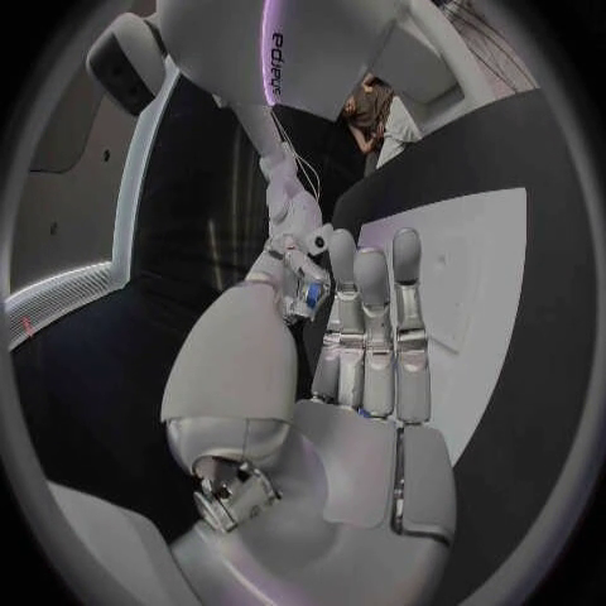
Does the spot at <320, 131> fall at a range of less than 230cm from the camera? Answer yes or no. Yes.
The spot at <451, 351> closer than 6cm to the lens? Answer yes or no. No.
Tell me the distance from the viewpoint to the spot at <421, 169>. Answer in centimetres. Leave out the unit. 23.3
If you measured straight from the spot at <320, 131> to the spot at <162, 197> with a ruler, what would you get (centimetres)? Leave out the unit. 145.0
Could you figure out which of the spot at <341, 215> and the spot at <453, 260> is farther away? spot at <341, 215>
